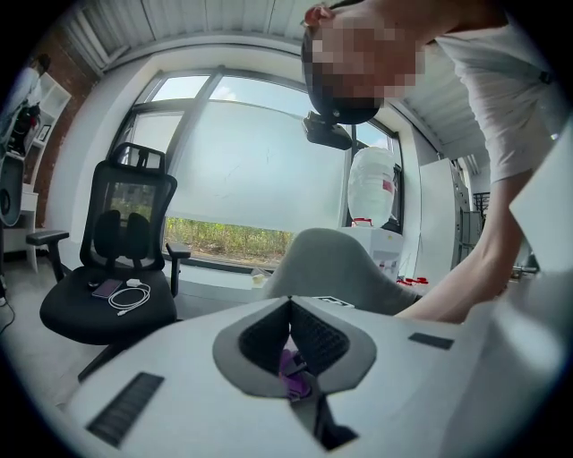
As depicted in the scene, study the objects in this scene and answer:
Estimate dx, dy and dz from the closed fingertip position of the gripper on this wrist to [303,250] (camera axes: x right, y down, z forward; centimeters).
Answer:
(4.2, 0.9, 28.1)

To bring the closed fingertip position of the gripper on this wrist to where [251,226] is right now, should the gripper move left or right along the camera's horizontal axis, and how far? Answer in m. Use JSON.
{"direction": "left", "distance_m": 0.303}

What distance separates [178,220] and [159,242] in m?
0.258

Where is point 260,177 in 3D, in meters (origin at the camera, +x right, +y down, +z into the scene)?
(-0.218, -0.456, 1.126)

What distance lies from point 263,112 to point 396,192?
6.225ft

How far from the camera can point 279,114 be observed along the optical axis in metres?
1.146

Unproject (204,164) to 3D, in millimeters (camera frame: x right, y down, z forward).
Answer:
(-712, -575, 1012)

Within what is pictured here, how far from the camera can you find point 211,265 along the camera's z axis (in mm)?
984

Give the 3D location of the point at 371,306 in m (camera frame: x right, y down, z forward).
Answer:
(0.290, 0.263, 0.380)

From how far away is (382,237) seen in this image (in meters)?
0.558

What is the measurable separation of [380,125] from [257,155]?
1885 mm

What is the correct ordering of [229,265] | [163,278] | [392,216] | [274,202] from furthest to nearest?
[392,216] → [274,202] → [229,265] → [163,278]

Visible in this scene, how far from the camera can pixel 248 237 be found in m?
1.131

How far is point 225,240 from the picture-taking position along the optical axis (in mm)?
1089

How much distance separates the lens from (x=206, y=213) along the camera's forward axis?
1027 millimetres

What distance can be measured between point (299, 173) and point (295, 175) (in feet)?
0.177

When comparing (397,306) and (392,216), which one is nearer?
(397,306)

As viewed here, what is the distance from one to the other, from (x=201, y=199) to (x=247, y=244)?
546mm

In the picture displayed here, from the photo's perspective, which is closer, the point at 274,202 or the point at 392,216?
the point at 274,202

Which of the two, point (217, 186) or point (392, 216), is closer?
point (217, 186)

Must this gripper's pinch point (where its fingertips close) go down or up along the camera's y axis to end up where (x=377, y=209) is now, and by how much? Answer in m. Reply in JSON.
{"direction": "up", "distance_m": 0.159}

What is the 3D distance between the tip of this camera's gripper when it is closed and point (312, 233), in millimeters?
324

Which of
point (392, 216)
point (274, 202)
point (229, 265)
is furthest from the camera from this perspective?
point (392, 216)

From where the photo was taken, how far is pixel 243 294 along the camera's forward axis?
0.804 meters

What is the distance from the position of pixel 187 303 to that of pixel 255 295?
467 mm

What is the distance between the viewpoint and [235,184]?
3.533 ft

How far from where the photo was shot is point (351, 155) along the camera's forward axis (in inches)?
48.73
